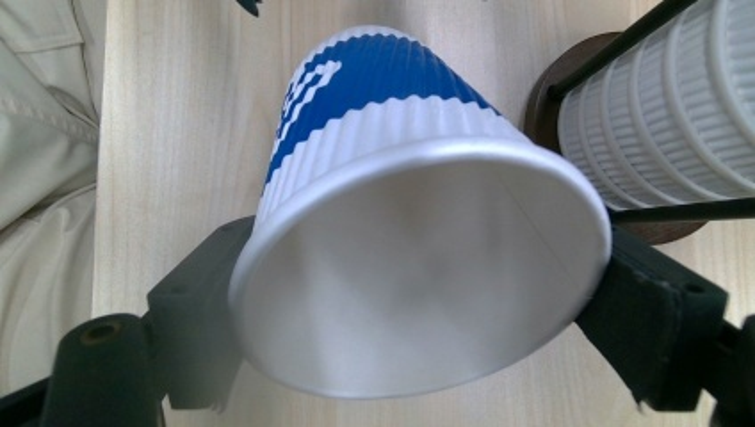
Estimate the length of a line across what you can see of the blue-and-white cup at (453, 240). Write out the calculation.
True size ≈ 6.7 cm
Opposite edges: (266, 186), (596, 282)
Size in pixels = √((596 - 266)² + (282 - 186)²) = 344 px
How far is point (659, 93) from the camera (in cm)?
12.5
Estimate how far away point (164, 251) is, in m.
0.173
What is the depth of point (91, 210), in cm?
25.2
